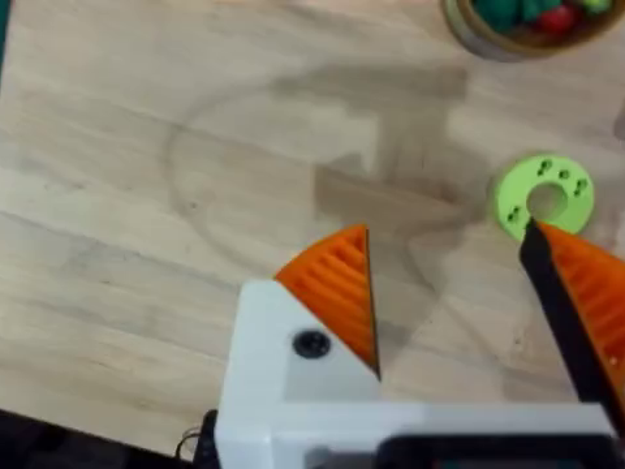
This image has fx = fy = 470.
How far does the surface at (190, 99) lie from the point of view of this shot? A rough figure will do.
around 47 centimetres
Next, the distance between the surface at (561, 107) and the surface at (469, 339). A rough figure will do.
around 24 centimetres
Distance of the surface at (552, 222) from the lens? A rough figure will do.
around 45 centimetres
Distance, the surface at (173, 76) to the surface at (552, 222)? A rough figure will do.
around 39 centimetres
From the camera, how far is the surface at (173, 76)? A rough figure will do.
around 46 centimetres
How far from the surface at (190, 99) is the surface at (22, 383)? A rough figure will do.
around 35 centimetres
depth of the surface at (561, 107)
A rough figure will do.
around 45 centimetres
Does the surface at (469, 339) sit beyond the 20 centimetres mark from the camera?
yep
